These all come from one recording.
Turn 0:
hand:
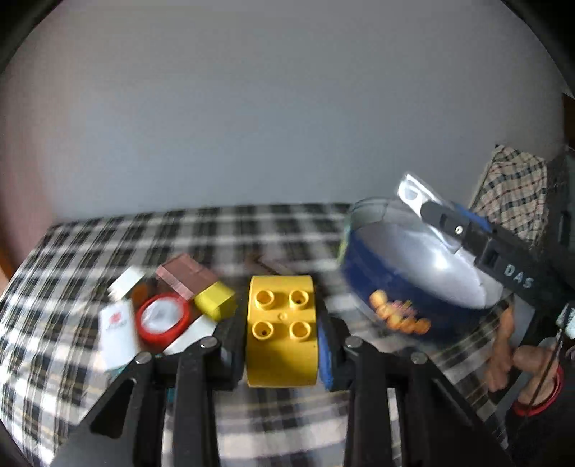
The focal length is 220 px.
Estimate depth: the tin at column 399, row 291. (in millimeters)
About 191 millimetres.
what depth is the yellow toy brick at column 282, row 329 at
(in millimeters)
About 92 millimetres.
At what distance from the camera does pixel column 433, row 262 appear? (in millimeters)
About 313 millimetres.
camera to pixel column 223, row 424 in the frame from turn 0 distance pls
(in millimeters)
About 127 millimetres.
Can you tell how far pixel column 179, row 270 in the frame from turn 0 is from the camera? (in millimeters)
About 239 millimetres.
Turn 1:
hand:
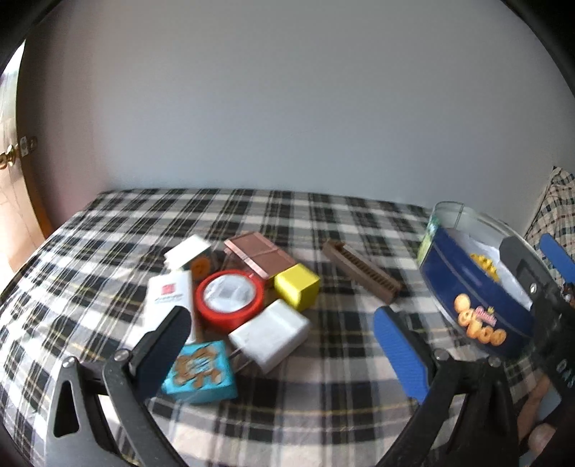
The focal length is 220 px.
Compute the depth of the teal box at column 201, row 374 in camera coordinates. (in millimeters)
About 107 millimetres.
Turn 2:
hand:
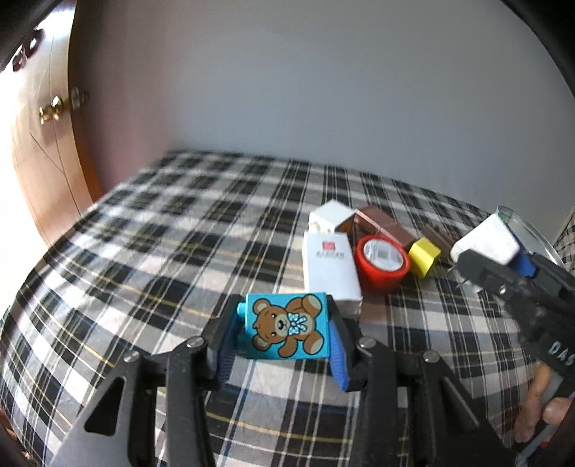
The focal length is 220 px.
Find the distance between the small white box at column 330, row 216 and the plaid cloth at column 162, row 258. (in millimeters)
About 171 millimetres.
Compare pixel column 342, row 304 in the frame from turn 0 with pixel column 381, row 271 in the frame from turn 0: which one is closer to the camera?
Pixel column 381, row 271 in the frame from turn 0.
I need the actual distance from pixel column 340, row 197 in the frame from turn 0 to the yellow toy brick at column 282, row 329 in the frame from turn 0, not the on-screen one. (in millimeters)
About 428 millimetres.
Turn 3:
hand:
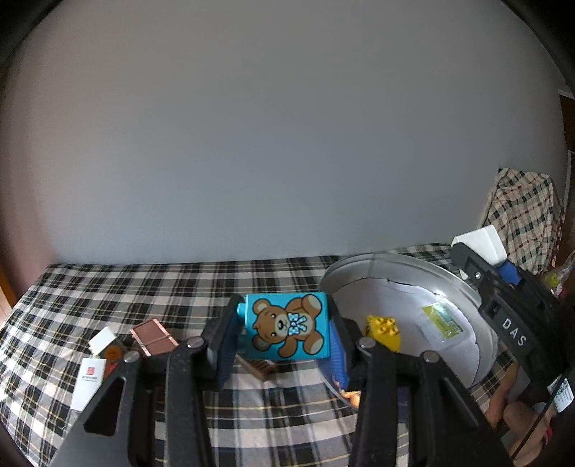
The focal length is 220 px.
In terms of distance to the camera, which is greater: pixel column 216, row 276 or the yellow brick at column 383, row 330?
Pixel column 216, row 276.
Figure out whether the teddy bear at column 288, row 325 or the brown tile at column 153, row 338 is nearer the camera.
The teddy bear.
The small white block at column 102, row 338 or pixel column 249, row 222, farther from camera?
Pixel column 249, row 222.
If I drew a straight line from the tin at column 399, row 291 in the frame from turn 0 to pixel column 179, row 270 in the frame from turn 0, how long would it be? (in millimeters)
About 242 millimetres.
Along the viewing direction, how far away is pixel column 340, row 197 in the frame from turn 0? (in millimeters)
About 473 millimetres.
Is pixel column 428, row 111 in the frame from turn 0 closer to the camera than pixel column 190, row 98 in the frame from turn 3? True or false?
False.
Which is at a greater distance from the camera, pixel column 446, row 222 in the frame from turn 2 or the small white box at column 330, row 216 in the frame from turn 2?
Pixel column 446, row 222 in the frame from turn 2.
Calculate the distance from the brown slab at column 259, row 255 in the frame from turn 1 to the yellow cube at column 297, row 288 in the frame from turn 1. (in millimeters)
About 62 millimetres.
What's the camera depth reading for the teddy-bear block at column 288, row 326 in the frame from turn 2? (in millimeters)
About 95 millimetres.
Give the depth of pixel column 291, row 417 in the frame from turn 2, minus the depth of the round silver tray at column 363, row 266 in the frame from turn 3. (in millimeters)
-247 millimetres.
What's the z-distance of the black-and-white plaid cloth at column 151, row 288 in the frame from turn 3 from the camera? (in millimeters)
About 334 millimetres.
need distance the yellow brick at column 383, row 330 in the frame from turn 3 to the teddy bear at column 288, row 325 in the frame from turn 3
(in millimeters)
About 173 millimetres.
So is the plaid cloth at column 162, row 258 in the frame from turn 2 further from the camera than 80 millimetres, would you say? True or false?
True.
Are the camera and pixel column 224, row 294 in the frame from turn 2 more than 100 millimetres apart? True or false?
True.
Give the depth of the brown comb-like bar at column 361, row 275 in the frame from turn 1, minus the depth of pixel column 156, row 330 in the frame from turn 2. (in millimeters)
73 millimetres.
